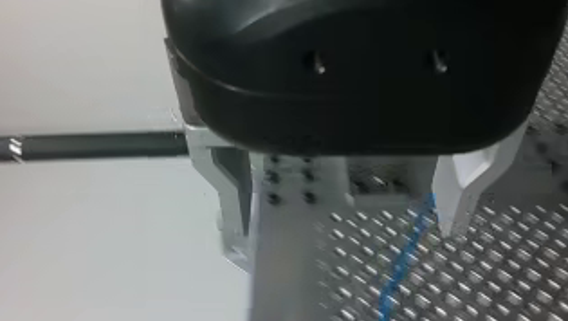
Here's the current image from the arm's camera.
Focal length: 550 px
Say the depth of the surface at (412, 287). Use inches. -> The camera is separated from the surface at (412, 287) by 14.2 in.
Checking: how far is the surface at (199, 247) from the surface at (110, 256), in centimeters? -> The direct distance between the surface at (199, 247) and the surface at (110, 256) works out to 6.8 cm.
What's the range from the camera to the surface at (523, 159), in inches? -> Looking through the camera, the surface at (523, 159) is about 18.9 in away.
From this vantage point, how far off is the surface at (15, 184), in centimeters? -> The camera sees the surface at (15, 184) at a depth of 54.0 cm.
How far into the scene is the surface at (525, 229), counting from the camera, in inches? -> In this image, the depth of the surface at (525, 229) is roughly 15.9 in.
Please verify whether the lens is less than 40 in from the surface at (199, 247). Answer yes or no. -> Yes
